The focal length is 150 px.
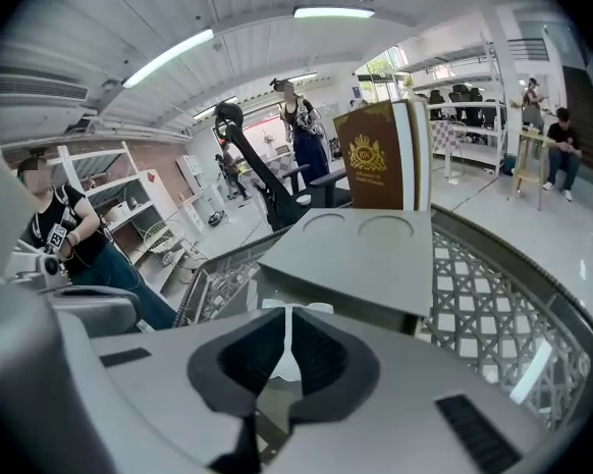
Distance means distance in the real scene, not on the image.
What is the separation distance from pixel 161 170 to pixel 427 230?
454.5 cm

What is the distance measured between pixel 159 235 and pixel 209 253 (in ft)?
2.46

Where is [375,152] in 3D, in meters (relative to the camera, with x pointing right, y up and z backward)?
(0.132, 0.140, -0.220)

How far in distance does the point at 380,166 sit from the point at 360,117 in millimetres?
89

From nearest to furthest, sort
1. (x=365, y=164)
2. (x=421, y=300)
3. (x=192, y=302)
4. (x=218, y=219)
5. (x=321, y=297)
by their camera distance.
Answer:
(x=421, y=300) < (x=321, y=297) < (x=365, y=164) < (x=192, y=302) < (x=218, y=219)

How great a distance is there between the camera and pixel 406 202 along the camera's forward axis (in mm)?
226

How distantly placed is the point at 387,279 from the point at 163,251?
2.00m

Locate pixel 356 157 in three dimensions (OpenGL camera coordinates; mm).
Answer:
(118, 155, -270)

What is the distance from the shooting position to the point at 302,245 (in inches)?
9.80

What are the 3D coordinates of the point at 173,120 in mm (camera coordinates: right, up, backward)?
(-3100, 2933, -2639)

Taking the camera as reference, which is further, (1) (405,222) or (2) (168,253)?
(2) (168,253)

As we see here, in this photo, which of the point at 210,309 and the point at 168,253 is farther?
the point at 168,253

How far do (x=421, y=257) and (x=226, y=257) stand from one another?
42.4 cm

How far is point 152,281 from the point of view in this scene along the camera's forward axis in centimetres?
150.0

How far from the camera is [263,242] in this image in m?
0.40

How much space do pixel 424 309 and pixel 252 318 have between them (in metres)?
0.14

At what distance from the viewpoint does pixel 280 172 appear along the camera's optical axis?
57.72 inches

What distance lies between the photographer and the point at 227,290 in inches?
12.06

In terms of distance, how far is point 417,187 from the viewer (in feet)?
0.73

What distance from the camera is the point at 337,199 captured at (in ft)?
2.86

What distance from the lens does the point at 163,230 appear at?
5.745 feet

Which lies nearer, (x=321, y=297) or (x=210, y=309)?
(x=321, y=297)

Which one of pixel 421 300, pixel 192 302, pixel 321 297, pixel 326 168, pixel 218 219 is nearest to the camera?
pixel 421 300
